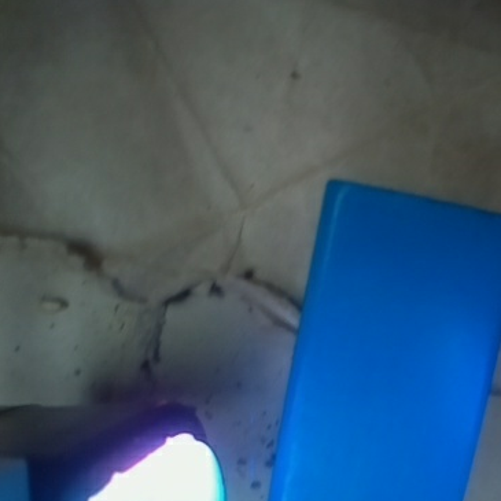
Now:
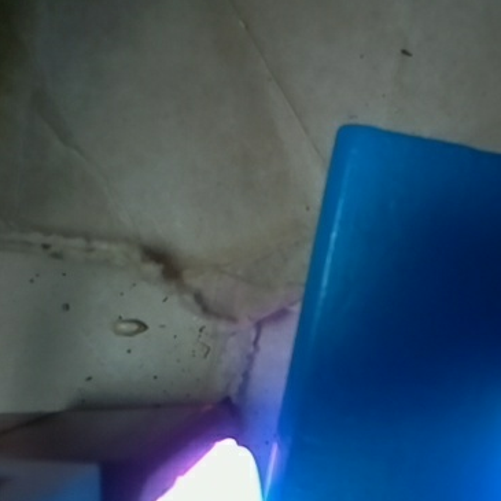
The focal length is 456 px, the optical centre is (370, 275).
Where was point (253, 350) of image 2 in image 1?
[161, 323]
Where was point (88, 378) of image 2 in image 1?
[16, 349]
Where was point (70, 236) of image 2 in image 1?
[3, 231]
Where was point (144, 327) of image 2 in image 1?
[66, 305]
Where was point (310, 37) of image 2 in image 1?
[213, 58]
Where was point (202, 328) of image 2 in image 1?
[117, 306]
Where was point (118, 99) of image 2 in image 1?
[41, 109]
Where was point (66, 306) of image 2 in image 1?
out of view
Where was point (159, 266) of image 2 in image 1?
[82, 258]
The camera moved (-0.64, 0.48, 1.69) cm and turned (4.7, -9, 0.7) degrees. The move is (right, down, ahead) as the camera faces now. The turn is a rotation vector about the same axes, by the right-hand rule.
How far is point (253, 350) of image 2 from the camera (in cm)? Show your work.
In image 1: (161, 323)
Lens distortion: small
With the camera's turn undone = (161, 323) rotated by (-4.7, 9, -0.7) degrees = (241, 360)
Parallax in x = 241 − 253 = -12 px
Pixels from centre = 241 − 370 = -129 px
Depth = (focal length × move right − pixels from centre × move ahead) / parallax = (456 × (-0.64) − (-129) × 1.69) / (-12) = (-291.84 − (-218.01)) / (-12) = -73.83 / (-12) = 6.2 cm
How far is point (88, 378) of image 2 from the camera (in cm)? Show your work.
In image 1: (16, 349)
Lens distortion: too large to triangulate
Depth ≈ 6.5 cm
